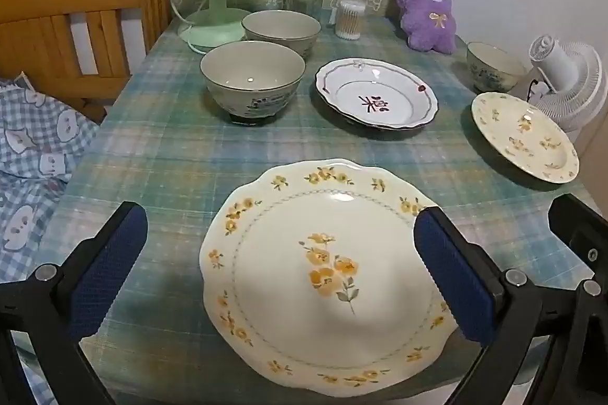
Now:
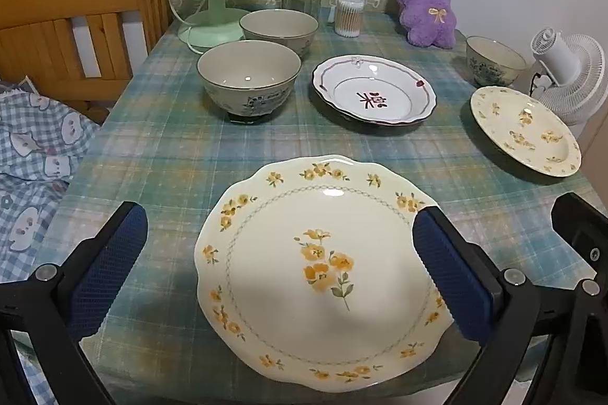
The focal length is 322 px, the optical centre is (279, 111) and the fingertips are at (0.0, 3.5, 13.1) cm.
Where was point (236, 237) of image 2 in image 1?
[241, 241]
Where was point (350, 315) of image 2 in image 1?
[355, 319]
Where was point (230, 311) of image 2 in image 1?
[237, 316]
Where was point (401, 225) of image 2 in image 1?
[405, 229]
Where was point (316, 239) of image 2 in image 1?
[321, 243]
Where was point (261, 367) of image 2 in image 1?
[269, 372]
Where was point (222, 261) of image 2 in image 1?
[227, 265]
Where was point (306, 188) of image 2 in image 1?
[311, 192]
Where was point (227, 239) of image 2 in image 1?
[232, 243]
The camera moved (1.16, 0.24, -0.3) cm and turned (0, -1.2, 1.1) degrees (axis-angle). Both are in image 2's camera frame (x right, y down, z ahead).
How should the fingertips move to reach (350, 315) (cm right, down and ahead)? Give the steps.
In image 1: (355, 319)
Lens distortion: too large to triangulate
Depth ≈ 20.6 cm
Right of the camera ≈ 5.4 cm
Down from the camera ≈ 15.6 cm
From the fingertips = (right, down, depth) - fingertips = (5.4, 15.6, 20.6) - (0.0, 3.5, 13.1) = (5.4, 12.1, 7.5) cm
Between the fingers? no
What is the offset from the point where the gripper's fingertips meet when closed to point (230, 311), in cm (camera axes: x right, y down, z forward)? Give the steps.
In image 1: (237, 316)
Lens distortion: large, but it has little effect on this depth
Corrected for the turn = (237, 316) rotated by (0, 1.2, -1.1) degrees = (248, 316)
Disparity in x = 248 - 230 = 18 px
Pixels from centre = 248 - 279 = -31 px
Depth = (focal length × move right - pixels from centre × move ahead) / disparity = (322 × 1.16 - (-31) × (-0.3)) / 18 = (373.52 - 9.3) / 18 = 364.22 / 18 = 20.2 cm
Right of the camera ≈ -3.6 cm
Down from the camera ≈ 14.6 cm
From the fingertips = (right, down, depth) - fingertips = (-3.6, 14.6, 20.2) - (0.0, 3.5, 13.1) = (-3.6, 11.1, 7.1) cm
Between the fingers? no
